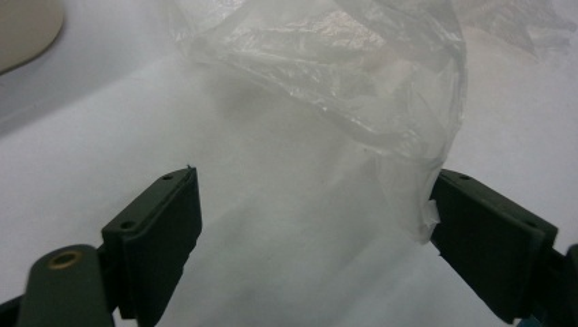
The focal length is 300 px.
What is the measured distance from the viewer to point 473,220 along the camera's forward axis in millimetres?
72

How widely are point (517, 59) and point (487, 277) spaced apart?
15.1cm

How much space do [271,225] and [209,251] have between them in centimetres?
2.7

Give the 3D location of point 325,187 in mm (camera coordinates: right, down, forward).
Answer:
(16, 10, 130)

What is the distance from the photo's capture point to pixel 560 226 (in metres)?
0.13

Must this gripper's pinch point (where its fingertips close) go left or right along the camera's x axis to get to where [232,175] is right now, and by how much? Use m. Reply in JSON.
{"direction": "left", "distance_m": 0.034}

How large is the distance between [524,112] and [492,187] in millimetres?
49

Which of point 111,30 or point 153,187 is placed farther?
point 111,30

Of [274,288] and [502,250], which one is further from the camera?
[274,288]

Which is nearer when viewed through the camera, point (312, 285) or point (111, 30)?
point (312, 285)

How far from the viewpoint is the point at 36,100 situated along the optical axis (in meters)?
0.14

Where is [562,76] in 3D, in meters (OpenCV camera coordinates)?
(0.150, -0.048, 0.161)

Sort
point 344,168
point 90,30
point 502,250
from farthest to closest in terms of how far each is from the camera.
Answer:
point 90,30 > point 344,168 > point 502,250

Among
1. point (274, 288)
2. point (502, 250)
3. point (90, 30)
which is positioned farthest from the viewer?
point (90, 30)

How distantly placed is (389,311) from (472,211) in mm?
60

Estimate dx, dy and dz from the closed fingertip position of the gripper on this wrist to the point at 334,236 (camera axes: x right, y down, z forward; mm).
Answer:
(9, 22, 8)

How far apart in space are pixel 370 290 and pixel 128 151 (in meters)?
0.12

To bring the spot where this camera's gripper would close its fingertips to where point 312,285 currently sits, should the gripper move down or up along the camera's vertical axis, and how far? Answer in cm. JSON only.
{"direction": "down", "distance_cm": 3.9}

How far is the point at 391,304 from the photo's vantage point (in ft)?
0.37

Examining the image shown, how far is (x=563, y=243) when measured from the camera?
4.96 inches

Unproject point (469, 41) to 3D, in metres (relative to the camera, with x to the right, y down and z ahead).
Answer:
(0.103, -0.070, 0.167)

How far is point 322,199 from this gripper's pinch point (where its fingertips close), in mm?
17

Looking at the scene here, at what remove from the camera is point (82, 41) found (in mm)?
152

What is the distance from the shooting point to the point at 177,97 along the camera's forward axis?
5.64 inches

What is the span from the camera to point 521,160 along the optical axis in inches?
5.53

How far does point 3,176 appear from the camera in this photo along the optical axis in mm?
124

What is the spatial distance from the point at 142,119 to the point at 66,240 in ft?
0.19
